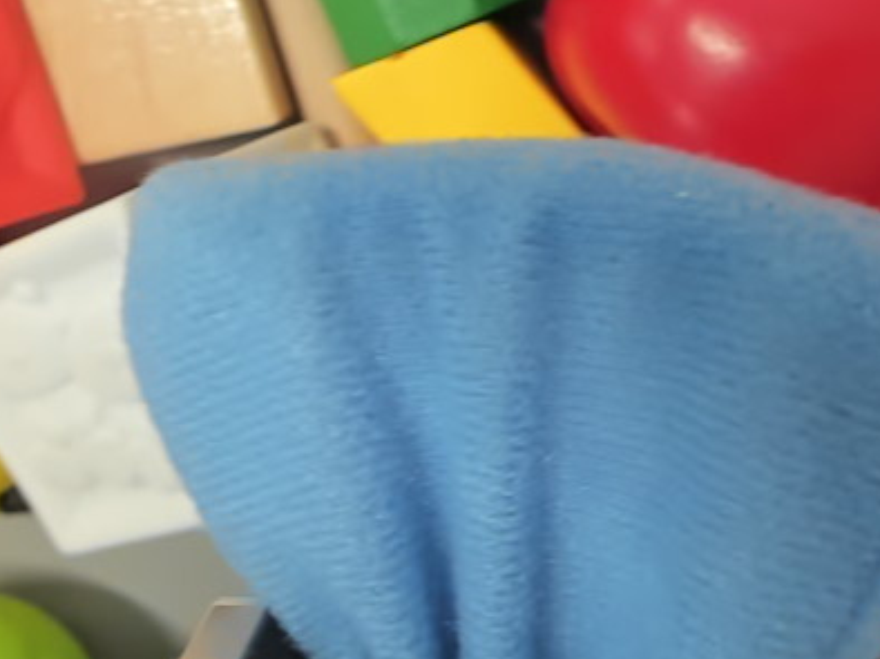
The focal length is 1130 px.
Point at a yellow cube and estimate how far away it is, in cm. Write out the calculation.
Location: (463, 83)
Edge pixels: (336, 85), (539, 80)
Size in the image = sqrt((539 - 336)^2 + (85 - 80)^2) = 203 px
Physical size: about 3.6 cm
Depth = focal length * physical size / size in the image = 1130 * 3.6 / 203 = 20.0 cm
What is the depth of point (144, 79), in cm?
21.1
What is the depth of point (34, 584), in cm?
26.6
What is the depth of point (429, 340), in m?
0.083
